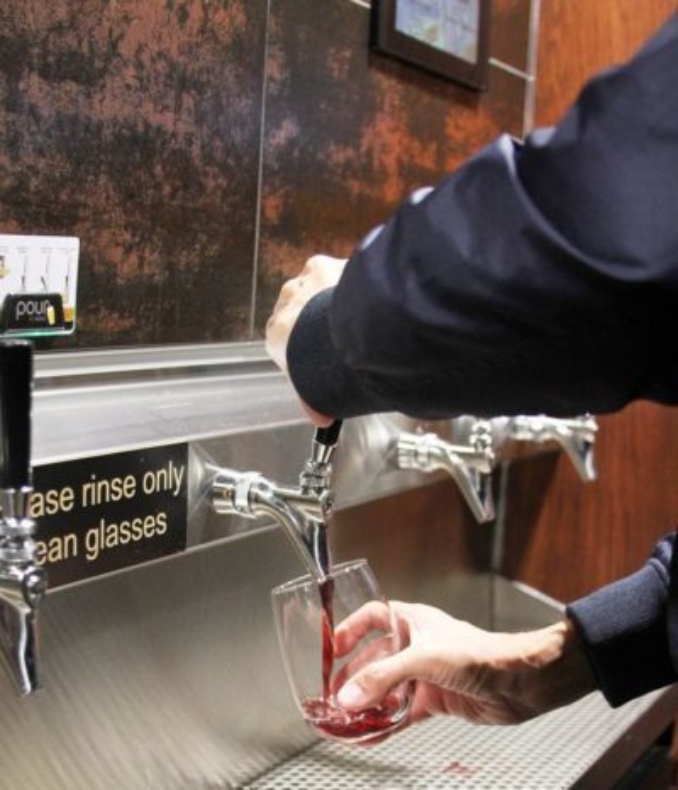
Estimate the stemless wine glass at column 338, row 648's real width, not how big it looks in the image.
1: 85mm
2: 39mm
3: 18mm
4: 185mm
1
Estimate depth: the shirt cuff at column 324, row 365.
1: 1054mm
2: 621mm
1
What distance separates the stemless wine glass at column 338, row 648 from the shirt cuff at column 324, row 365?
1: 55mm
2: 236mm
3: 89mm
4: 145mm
2
